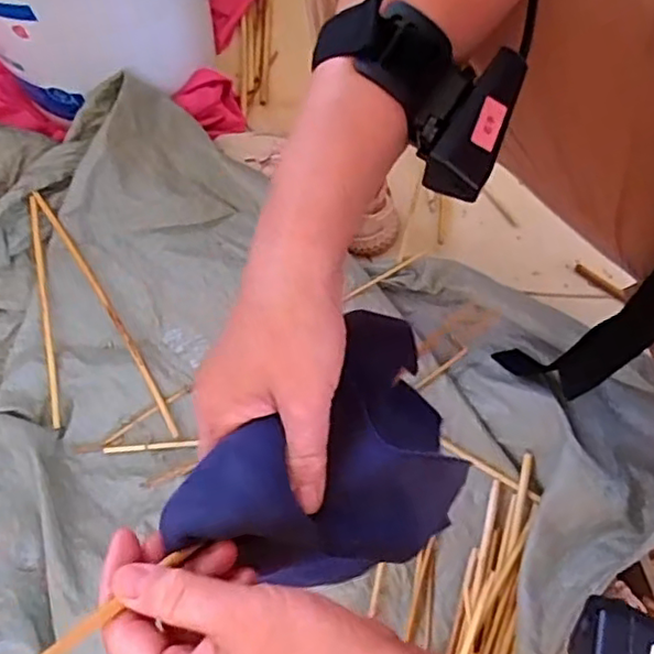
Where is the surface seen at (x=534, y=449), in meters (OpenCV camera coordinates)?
(0.207, 0.123, 0.660)

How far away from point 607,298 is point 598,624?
56.4 cm

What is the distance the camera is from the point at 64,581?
1.999 feet

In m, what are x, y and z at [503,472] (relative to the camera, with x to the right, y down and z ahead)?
(0.179, 0.148, 0.671)

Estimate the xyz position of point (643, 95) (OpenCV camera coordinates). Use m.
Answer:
(0.186, -0.136, 0.390)

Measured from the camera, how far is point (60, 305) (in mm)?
726

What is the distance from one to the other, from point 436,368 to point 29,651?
470mm

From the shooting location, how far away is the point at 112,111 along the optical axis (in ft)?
2.304

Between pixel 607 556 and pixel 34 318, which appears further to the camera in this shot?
pixel 34 318

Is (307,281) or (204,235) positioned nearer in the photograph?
(307,281)

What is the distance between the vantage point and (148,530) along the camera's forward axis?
656mm

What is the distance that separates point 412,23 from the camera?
0.939 feet

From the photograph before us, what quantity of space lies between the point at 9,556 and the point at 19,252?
0.316 metres

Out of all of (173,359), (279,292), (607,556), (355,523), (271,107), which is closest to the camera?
(279,292)

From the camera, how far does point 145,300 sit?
28.38 inches

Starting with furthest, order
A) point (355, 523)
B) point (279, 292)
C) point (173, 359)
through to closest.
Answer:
1. point (173, 359)
2. point (355, 523)
3. point (279, 292)

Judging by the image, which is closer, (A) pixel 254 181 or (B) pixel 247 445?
(B) pixel 247 445

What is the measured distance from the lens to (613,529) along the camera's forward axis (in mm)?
609

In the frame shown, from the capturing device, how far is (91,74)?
697 millimetres

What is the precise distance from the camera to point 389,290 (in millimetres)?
734

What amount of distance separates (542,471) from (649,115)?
377mm

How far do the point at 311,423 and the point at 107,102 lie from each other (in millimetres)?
562

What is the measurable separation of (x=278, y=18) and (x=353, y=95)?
64.9 centimetres
